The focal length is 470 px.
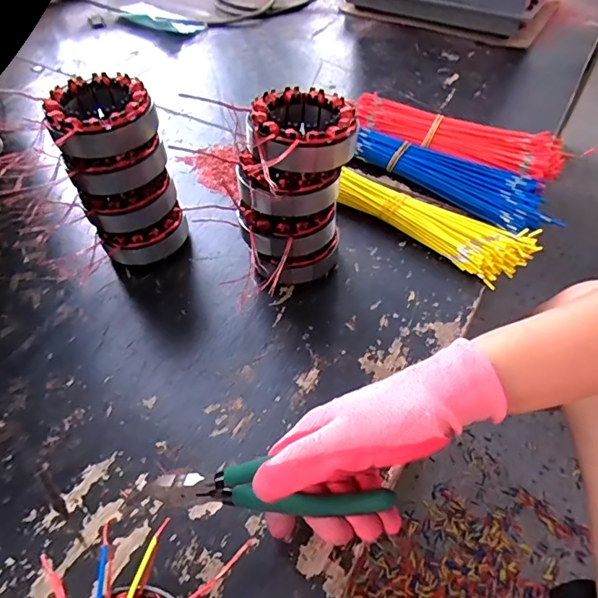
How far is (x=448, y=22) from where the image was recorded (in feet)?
2.646

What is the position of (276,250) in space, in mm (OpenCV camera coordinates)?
(-20, -42, 408)

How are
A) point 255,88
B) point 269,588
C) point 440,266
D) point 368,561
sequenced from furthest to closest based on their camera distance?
point 368,561, point 255,88, point 440,266, point 269,588

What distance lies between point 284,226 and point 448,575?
69.9 cm

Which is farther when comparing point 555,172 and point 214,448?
point 555,172

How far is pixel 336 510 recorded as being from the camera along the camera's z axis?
28.2 cm

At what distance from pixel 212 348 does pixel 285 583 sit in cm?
19.2

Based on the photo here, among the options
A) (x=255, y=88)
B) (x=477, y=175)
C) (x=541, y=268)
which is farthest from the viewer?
(x=541, y=268)

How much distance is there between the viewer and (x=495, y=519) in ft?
2.746

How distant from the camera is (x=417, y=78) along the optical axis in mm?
719

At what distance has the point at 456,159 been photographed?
0.542 metres

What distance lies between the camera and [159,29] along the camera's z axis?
0.808 metres

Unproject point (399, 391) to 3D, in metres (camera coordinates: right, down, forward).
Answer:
(0.055, 0.051, 0.257)

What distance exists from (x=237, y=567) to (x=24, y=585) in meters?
0.136

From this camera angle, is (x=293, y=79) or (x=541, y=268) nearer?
(x=293, y=79)

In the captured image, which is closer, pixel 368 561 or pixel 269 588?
pixel 269 588

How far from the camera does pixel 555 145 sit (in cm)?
54.5

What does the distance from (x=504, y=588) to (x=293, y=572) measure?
25.85 inches

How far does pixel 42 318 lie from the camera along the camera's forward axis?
1.438 ft

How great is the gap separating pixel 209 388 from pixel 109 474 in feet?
0.309

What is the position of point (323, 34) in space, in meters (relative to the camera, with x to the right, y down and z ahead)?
(0.043, -0.466, 0.832)

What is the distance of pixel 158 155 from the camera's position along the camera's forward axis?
43.5cm

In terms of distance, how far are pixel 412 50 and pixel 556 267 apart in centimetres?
69.6
